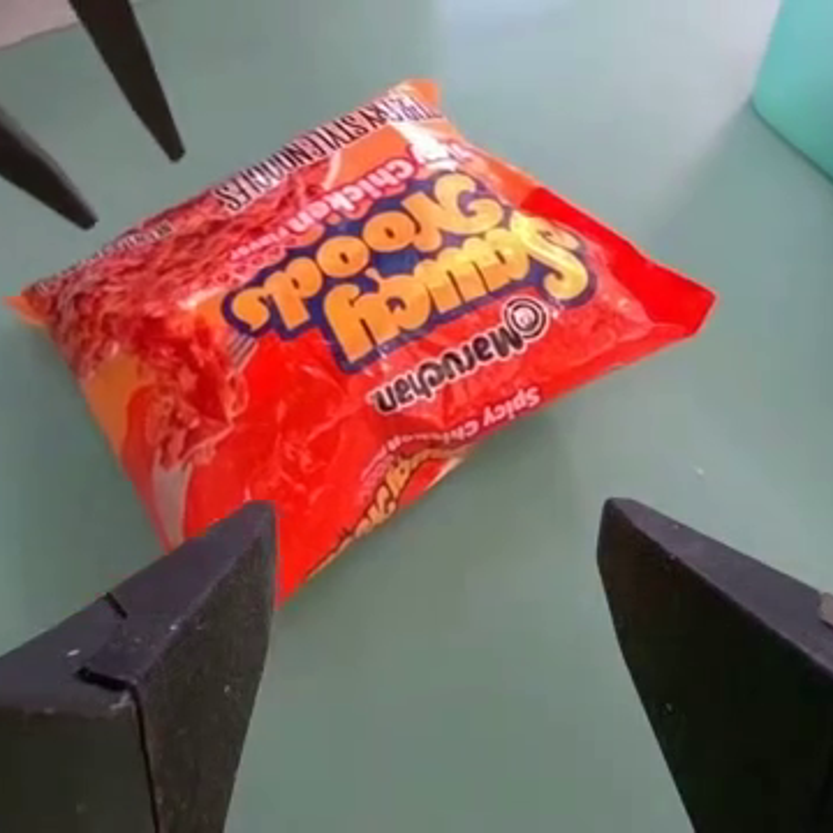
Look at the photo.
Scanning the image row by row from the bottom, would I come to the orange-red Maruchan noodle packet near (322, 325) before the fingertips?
No.
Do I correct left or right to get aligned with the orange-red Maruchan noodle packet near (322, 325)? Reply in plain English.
To bring the tool in line with the orange-red Maruchan noodle packet near (322, 325), nudge it left.
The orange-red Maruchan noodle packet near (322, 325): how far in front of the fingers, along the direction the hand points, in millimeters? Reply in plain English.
In the gripper's forward direction, the gap from the tips to the orange-red Maruchan noodle packet near (322, 325) measures 77 millimeters.
